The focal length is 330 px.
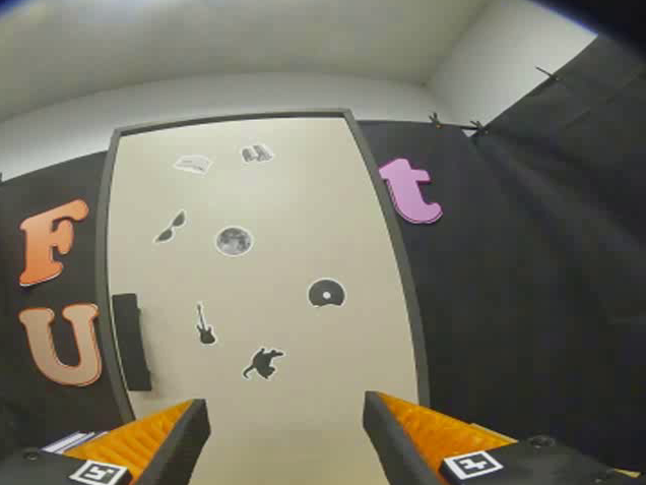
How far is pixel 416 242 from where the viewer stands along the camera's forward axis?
0.91 meters

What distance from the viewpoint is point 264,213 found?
0.41 metres

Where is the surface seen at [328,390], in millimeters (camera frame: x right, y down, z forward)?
(10, 190, 341)

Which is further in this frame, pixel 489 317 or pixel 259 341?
pixel 489 317

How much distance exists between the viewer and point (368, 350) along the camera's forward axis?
1.201ft

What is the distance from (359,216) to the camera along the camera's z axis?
0.43m

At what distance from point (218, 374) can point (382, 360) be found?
191mm

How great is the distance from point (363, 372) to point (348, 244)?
17.7cm

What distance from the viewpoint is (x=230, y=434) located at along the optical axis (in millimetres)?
303

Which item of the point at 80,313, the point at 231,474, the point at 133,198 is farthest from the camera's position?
the point at 80,313

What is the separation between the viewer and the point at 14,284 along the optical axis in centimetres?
69.9

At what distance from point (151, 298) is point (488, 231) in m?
0.96

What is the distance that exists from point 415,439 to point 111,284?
38.4 cm

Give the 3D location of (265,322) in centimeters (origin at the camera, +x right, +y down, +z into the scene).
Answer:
(-6.4, 10.3, 35.9)

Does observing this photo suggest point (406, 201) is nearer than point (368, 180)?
No

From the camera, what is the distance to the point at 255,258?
15.16 inches

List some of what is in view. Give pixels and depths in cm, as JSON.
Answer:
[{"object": "cabinet", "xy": [263, 315], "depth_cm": 36.1}, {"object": "handle", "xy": [131, 340], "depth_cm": 30.8}]

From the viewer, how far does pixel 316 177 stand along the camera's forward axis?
44.3 centimetres
